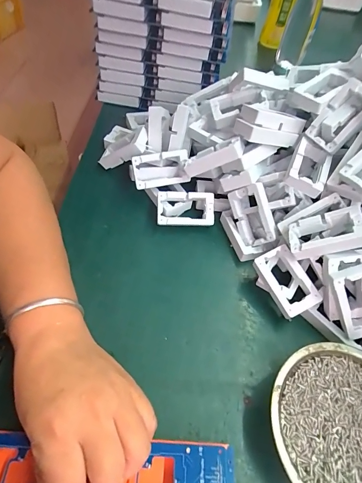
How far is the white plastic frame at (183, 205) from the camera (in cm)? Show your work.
Opposite edges: (157, 208), (214, 208)
Actual span ≈ 6.9 cm
Span in the image = 214 − 157 = 57 px
Focal length ≈ 310 px
Distance from the camera = focal length × actual span / span in the image = 310 × 6.9 / 57 = 37.5 cm
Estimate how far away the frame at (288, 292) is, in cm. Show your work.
Opposite edges: (266, 252), (306, 310)
Actual span ≈ 7.3 cm
Span in the image = √((306 − 266)² + (310 − 252)²) = 70 px
Distance from the camera = focal length × actual span / span in the image = 310 × 7.3 / 70 = 32.3 cm
